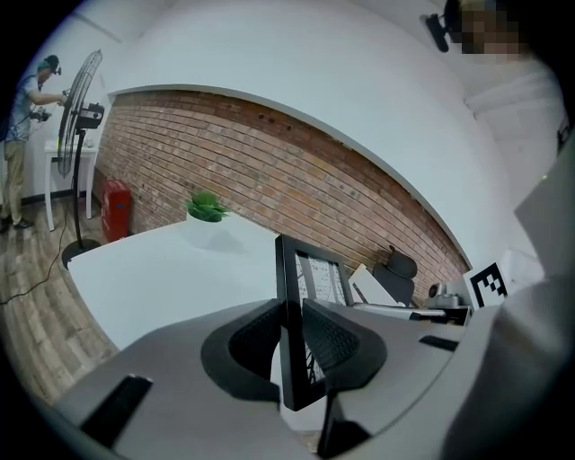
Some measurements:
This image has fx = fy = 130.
- How far would I have to move to get from the surface at 220,305 to the surface at 200,181 in a straight line?
- 860 millimeters
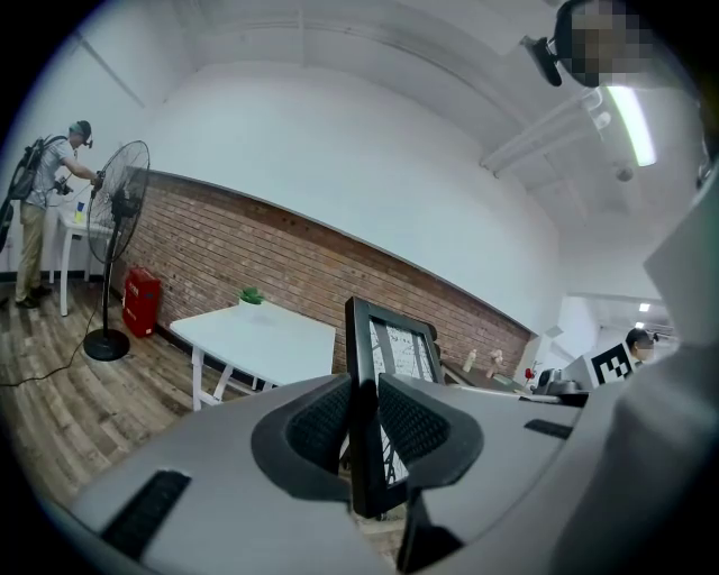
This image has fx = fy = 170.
- How far would I have to move to get from the white table at 258,337 to the small potted plant at 251,298 in a straight line?
- 193 millimeters
